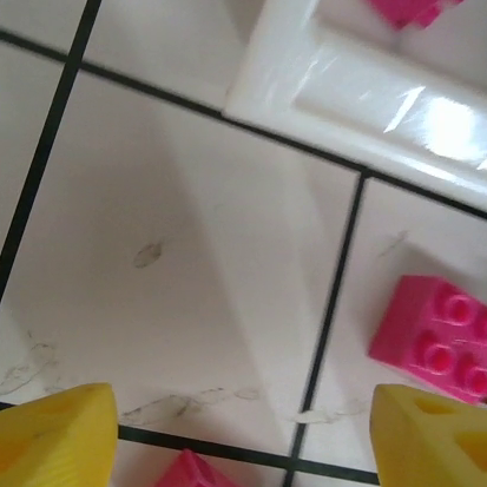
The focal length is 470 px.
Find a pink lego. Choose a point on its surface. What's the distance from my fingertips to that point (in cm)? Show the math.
Where the fingertips would meet: pixel (241, 406), depth ≈ 9.4 cm
Pink lego: pixel (438, 334), depth ≈ 14.2 cm
Forward = object depth − fingertip depth = 14.2 − 9.4 = 4.8 cm
Right of the fingertips ≈ 6.1 cm
Down from the fingertips ≈ -0.4 cm
Total distance = √(forward² + right² + down²) = √(4.8² + 6.1² + (-0.4)²) = 7.8 cm
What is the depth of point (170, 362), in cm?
14.0
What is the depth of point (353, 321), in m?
0.16
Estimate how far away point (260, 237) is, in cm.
15.0
